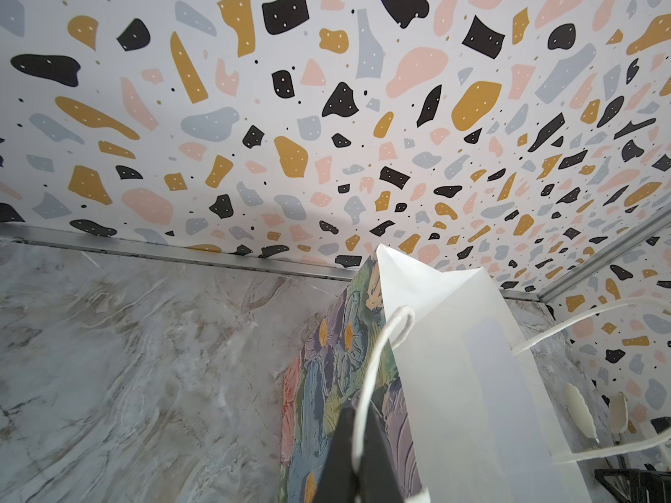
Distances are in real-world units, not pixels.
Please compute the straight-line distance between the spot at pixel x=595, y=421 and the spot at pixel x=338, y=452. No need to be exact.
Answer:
roughly 81 centimetres
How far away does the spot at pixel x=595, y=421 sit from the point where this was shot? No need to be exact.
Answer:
roughly 56 centimetres
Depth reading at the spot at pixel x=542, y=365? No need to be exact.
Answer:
roughly 61 centimetres
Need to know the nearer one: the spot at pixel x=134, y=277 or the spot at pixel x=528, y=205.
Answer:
the spot at pixel x=134, y=277
